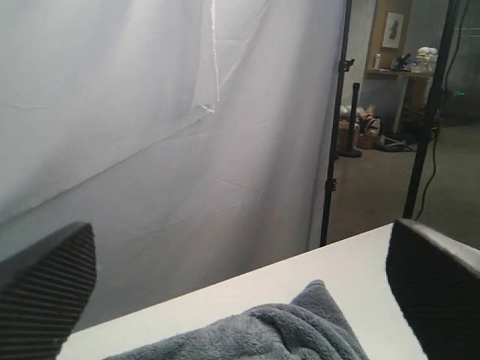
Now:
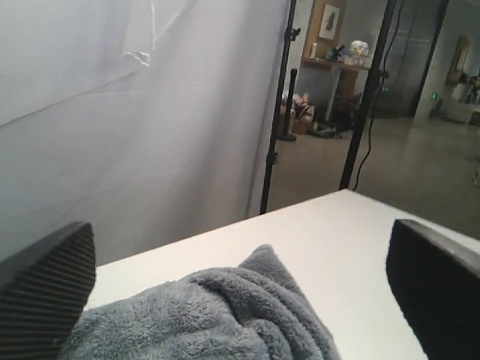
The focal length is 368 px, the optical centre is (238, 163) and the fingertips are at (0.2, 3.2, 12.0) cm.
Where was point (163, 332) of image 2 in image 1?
[230, 354]
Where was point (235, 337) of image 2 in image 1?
out of view
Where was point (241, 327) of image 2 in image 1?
[289, 353]
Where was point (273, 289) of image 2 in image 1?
[317, 323]
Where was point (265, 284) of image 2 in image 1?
[311, 319]
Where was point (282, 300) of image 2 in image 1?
[324, 333]
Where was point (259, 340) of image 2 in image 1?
out of view
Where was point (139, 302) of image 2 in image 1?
[213, 331]
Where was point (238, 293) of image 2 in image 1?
[287, 326]
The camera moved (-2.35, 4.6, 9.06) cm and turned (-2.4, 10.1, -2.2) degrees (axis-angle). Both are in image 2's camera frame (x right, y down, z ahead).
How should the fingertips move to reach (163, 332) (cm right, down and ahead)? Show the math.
In image 1: (230, 354)
Lens distortion: small
Without the rotation = (230, 354) rotated by (2.4, -10.1, 2.2) degrees = (158, 337)
Parallax in x = 158 - 163 = -5 px, too small to triangulate
Depth ≈ 24.2 cm
Right of the camera ≈ -4.8 cm
Down from the camera ≈ 11.0 cm
From the fingertips = (right, down, depth) - fingertips = (-4.8, 11.0, 24.2) - (0.2, 3.2, 12.0) = (-5.0, 7.8, 12.2) cm
Between the fingers? no
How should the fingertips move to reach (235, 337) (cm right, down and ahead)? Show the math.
In image 1: out of view, so can't triangulate
Depth ≈ 25.2 cm
Right of the camera = (x - centre x) * depth / focal length = (235 - 238) * 25.2 / 368 = -0.2 cm
Down from the camera = (y - centre y) * depth / focal length = (337 - 163) * 25.2 / 368 = 11.9 cm
From the fingertips = (right, down, depth) - fingertips = (-0.2, 11.9, 25.2) - (0.2, 3.2, 12.0) = (-0.4, 8.7, 13.2) cm
Between the fingers? no
